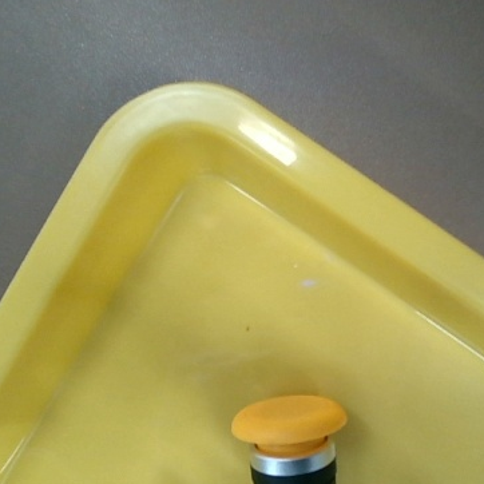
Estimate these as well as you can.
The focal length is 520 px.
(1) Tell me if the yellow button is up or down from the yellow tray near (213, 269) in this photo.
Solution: Down.
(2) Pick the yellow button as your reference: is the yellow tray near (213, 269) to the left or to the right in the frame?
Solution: Left.
